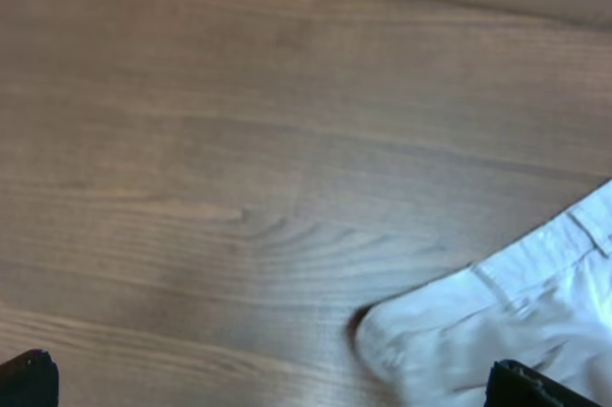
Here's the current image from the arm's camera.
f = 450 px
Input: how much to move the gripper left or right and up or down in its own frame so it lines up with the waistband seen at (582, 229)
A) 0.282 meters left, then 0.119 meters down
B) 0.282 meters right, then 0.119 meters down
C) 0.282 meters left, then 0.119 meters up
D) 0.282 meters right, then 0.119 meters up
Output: B
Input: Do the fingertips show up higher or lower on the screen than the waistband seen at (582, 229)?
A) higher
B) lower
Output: B
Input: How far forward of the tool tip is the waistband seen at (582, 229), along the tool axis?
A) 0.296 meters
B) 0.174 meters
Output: A
